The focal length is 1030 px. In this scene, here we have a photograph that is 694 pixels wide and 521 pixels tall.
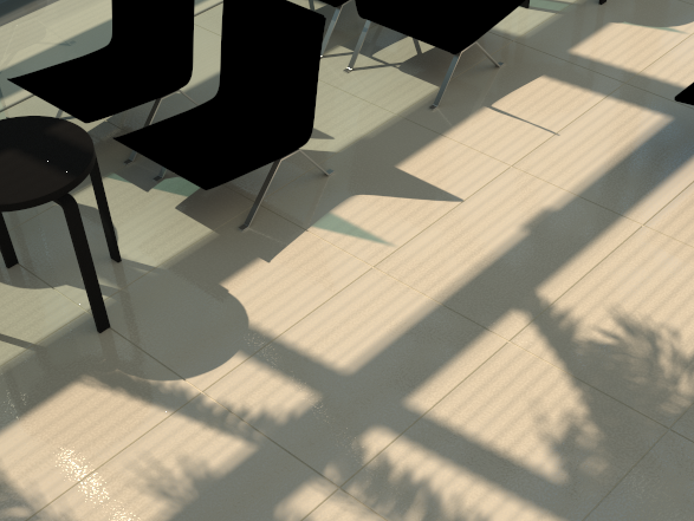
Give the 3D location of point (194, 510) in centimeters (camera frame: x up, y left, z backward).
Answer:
(-98, 60, -397)

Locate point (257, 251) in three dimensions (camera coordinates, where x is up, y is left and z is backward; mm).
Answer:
(41, 452, -5253)

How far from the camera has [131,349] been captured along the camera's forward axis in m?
4.72

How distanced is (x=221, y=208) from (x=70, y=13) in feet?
6.01

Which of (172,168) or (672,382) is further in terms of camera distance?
(172,168)

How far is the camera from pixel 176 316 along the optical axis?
4.88 m

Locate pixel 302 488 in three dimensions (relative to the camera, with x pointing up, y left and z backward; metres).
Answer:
(-0.91, 0.18, -4.04)

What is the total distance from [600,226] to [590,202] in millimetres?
204

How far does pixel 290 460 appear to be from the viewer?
13.6 ft

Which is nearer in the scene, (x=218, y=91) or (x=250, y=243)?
(x=250, y=243)

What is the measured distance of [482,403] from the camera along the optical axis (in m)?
4.38

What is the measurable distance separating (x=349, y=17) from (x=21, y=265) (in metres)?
3.02

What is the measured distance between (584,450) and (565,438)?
10cm

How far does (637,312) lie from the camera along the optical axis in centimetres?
480

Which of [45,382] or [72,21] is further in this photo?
[72,21]

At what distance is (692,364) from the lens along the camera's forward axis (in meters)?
4.53

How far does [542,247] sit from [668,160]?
107 cm

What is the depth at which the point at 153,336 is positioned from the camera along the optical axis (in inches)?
188

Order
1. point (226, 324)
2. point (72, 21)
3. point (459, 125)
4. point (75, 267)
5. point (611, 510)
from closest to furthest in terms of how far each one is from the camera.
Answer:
point (611, 510), point (226, 324), point (75, 267), point (459, 125), point (72, 21)

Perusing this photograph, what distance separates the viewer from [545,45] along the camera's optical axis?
22.3 ft

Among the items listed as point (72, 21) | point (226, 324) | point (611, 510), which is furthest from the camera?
point (72, 21)

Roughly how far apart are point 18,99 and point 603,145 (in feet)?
11.4

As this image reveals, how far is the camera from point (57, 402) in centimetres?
446
